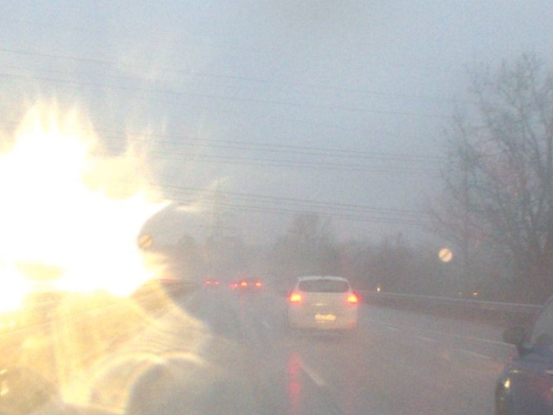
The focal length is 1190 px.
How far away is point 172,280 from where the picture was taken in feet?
175

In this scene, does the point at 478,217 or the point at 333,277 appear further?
the point at 478,217

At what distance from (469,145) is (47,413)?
142ft

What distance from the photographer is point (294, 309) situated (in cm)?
2727

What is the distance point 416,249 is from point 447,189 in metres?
2.97

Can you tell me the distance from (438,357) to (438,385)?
1.22 meters

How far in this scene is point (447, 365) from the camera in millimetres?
53911

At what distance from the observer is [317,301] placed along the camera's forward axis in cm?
2718

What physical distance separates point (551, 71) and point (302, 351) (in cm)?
821

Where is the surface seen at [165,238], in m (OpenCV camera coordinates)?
(-4.99, 1.31, 53.43)

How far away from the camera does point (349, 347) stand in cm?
2722

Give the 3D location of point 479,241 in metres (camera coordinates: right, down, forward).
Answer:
(9.20, 1.50, 54.08)

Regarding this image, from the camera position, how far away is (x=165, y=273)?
5329cm

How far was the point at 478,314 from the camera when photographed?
54007 millimetres

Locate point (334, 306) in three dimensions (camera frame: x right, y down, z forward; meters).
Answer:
(1.32, 2.15, 27.14)

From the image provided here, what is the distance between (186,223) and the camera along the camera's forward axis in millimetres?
53626

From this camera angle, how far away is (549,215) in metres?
27.2

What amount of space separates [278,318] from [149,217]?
26892mm

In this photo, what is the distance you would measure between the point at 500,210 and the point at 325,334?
28559 mm

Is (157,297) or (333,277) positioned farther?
(157,297)
